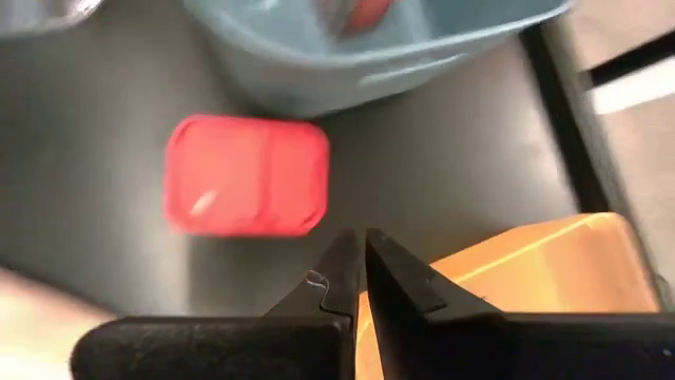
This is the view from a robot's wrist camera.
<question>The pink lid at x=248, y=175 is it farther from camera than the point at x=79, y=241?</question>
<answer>no</answer>
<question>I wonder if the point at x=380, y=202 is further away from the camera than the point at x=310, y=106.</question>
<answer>yes</answer>
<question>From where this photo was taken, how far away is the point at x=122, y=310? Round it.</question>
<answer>8 inches</answer>
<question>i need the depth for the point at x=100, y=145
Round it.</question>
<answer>8 inches</answer>
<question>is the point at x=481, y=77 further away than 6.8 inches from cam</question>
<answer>yes</answer>
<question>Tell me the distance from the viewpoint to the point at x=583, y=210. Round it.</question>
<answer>11 inches</answer>
